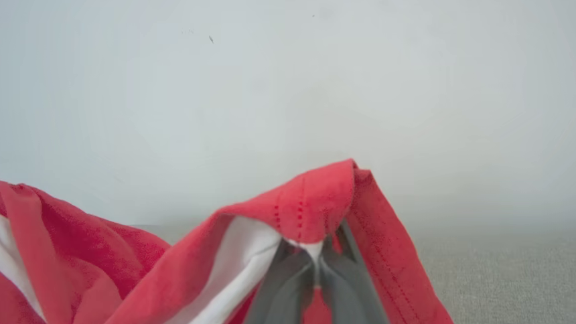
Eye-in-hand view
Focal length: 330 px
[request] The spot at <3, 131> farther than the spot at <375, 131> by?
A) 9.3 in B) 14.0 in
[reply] B) 14.0 in
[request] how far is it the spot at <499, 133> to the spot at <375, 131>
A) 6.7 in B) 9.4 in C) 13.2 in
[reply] A) 6.7 in
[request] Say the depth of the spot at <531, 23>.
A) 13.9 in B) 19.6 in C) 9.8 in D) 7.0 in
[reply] A) 13.9 in
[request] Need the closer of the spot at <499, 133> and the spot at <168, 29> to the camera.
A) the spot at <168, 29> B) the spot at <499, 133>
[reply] B) the spot at <499, 133>
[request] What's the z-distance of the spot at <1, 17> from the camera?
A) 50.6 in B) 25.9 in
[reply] B) 25.9 in
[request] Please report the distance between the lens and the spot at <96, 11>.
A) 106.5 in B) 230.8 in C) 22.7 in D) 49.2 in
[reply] C) 22.7 in
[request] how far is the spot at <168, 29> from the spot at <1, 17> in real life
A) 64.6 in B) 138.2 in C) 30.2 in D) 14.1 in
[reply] D) 14.1 in
